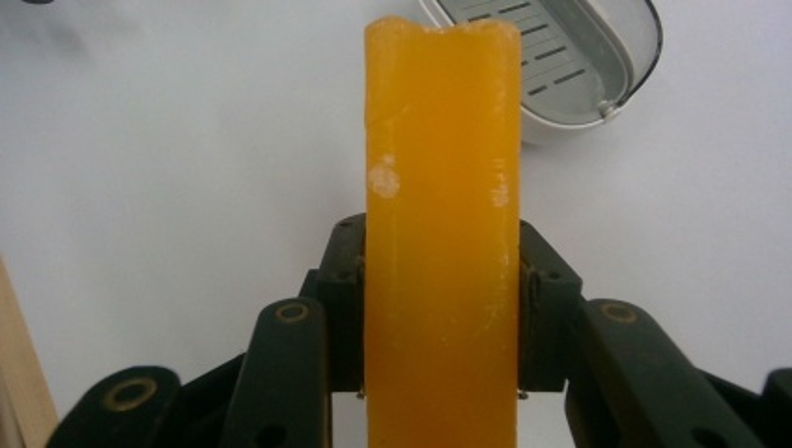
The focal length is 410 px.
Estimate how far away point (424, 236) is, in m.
0.079
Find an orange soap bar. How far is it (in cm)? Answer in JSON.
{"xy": [441, 71], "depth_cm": 7.8}
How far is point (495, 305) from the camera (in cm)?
7.9
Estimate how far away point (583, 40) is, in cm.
21.3
